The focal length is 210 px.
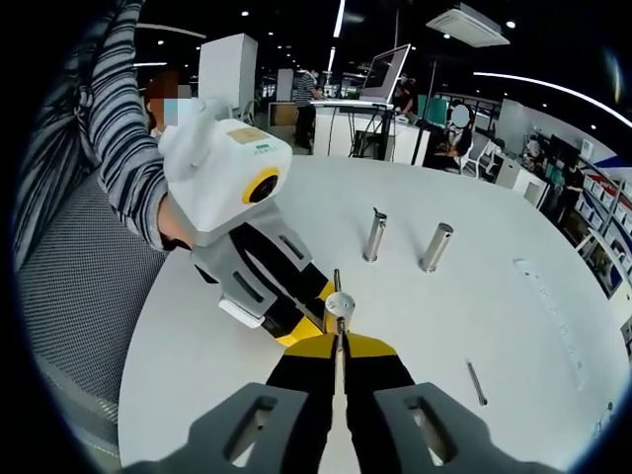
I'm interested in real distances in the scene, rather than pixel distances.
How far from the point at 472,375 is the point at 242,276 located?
225 mm

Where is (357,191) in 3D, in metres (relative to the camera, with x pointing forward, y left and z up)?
(0.405, -0.058, 0.102)

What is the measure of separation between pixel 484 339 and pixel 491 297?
0.073 metres

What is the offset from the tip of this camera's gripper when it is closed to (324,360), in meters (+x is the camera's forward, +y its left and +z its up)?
(-0.045, 0.006, 0.011)

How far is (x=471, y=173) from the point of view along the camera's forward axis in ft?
6.717

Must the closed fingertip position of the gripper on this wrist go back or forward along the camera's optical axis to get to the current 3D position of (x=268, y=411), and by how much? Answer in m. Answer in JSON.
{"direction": "back", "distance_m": 0.080}

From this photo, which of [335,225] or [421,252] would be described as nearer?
[421,252]

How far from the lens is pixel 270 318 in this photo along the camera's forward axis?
0.418 feet

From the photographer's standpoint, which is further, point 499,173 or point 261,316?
point 499,173

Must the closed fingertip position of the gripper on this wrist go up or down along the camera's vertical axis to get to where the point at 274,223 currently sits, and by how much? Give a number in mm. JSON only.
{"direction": "up", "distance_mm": 77}

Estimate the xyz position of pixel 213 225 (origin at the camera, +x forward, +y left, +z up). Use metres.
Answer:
(0.107, 0.065, 0.010)

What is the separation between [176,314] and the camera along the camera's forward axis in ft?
0.541

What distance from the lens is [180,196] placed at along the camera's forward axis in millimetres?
97

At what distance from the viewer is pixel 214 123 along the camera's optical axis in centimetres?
8.9

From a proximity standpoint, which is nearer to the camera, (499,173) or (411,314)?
(411,314)

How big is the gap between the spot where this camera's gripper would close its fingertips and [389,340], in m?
0.076

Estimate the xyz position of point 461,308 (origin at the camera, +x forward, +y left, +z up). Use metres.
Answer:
(0.202, -0.156, -0.077)

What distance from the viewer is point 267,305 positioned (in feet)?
0.426

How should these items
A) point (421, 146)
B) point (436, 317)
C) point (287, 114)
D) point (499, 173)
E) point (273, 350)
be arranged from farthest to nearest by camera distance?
1. point (287, 114)
2. point (499, 173)
3. point (421, 146)
4. point (436, 317)
5. point (273, 350)

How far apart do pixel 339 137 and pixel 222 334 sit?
2114mm

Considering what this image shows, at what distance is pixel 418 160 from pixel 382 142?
1451 mm

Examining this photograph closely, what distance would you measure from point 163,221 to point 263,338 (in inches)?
5.03

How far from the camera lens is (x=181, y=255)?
22.8 centimetres

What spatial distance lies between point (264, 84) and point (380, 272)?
5.343 metres

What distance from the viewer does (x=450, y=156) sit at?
2018 millimetres

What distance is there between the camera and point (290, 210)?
0.327 meters

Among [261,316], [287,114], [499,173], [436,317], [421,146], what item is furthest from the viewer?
[287,114]
